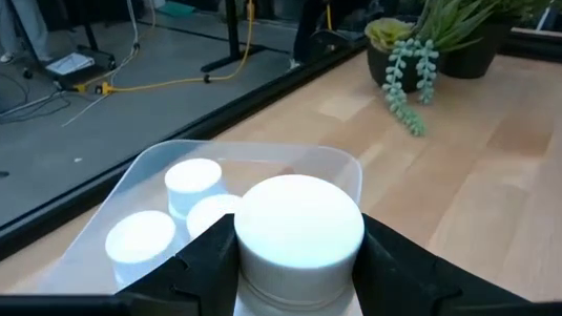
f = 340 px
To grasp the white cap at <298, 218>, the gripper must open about 33 millimetres.
